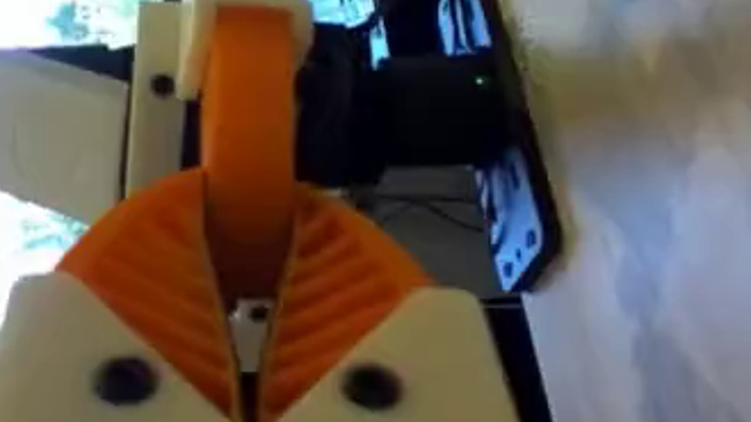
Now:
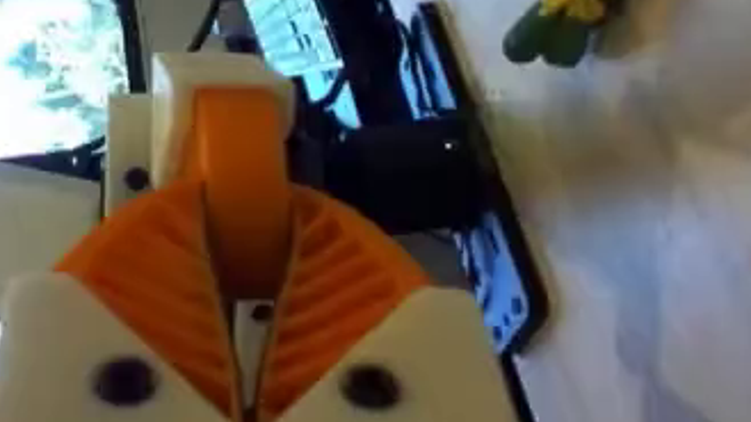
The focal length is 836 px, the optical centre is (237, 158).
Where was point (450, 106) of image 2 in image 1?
[485, 43]
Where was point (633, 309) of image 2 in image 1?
[646, 234]
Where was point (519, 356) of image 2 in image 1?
[527, 293]
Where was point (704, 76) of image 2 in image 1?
out of view
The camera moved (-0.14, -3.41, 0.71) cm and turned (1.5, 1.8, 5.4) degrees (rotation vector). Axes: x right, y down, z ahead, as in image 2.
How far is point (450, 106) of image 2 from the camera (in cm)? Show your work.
Same point in image 1: (485, 43)
Lens distortion: small
Without the rotation = (485, 43) rotated by (-1.5, -1.8, -5.4) degrees = (445, 45)
Parallax in y = 45 - 106 = -61 px
Pixels from centre = 45 - 158 = -113 px
Depth = (focal length * move down - pixels from centre * move ahead) / parallax = (836 * (-3.41) - (-113) * 0.71) / (-61) = (-2850.76 - (-80.23)) / (-61) = -2770.53 / (-61) = 45.4 cm
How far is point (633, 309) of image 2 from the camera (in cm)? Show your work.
Same point in image 1: (646, 234)
Lens distortion: small
Without the rotation = (646, 234) rotated by (-1.5, -1.8, -5.4) degrees = (621, 218)
Parallax in y = 218 - 309 = -91 px
Pixels from centre = 218 - 158 = 60 px
Depth = (focal length * move down - pixels from centre * move ahead) / parallax = (836 * (-3.41) - 60 * 0.71) / (-91) = (-2850.76 - 42.6) / (-91) = -2893.36 / (-91) = 31.8 cm
